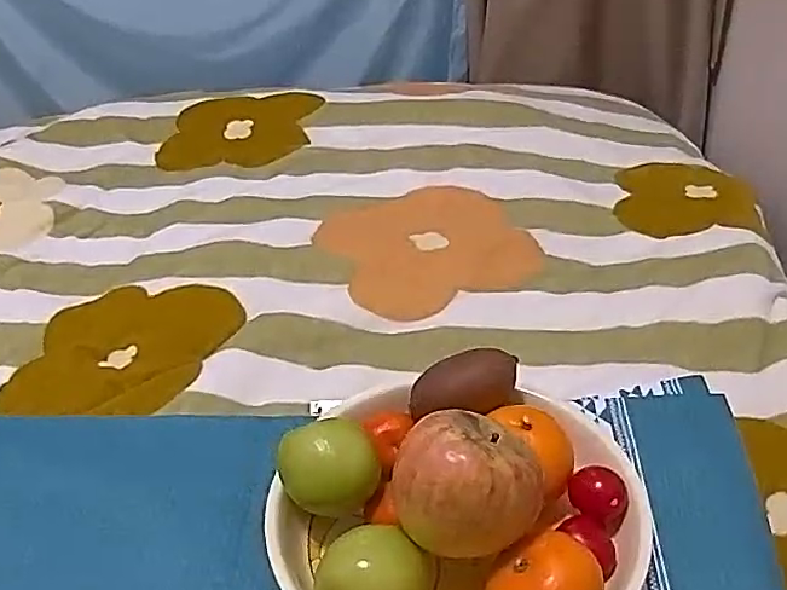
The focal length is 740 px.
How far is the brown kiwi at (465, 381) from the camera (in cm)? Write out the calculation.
Real size ~ 5.9 cm
Edges: (411, 387), (517, 377)
Size in pixels = sqrt((517 - 411)**2 + (387 - 377)**2) = 106 px
Distance from the camera = focal length * real size / size in pixels = 740 * 5.9 / 106 = 41.2 cm
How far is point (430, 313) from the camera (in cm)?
84.4
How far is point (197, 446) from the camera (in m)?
0.462
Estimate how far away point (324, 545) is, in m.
0.394
